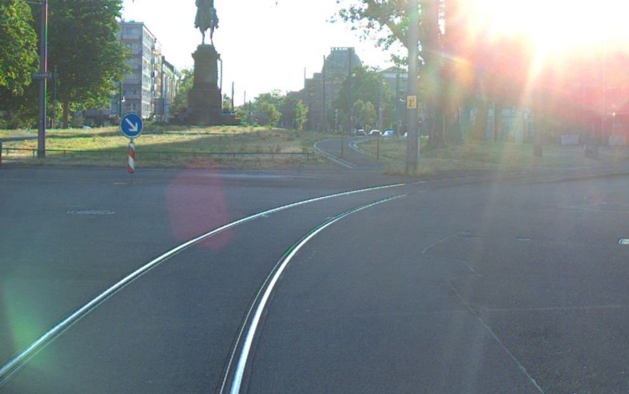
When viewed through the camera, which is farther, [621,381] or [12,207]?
[12,207]

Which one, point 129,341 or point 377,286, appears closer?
point 129,341

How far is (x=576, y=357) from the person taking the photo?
7.24 meters

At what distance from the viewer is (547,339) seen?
25.8ft

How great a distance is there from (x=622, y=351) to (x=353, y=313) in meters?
2.26

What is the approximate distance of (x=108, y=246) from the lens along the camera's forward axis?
511 inches

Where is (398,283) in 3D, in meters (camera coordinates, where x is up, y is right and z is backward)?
(-0.84, 0.86, -10.52)

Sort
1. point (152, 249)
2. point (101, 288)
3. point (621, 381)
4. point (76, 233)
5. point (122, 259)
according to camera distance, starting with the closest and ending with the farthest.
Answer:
1. point (621, 381)
2. point (101, 288)
3. point (122, 259)
4. point (152, 249)
5. point (76, 233)

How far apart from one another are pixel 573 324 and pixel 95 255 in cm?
598

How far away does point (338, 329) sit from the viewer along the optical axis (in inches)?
318

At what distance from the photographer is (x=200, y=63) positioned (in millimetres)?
77861

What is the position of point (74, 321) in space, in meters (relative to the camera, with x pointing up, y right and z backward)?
(-0.95, -1.91, -8.22)

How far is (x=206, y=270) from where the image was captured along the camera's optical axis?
1112 centimetres

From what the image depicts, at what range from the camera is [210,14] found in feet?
257

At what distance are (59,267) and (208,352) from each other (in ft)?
14.3

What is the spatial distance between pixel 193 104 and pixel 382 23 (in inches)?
1342

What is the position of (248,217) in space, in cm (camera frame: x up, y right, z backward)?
(-33, -115, -1778)

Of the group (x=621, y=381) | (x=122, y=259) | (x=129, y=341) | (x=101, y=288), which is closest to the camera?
(x=621, y=381)

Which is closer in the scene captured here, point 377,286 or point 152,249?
point 377,286

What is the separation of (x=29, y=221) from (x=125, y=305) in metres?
7.59

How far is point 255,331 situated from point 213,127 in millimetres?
65855

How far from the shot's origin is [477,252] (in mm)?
13238

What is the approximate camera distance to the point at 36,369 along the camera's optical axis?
21.6ft
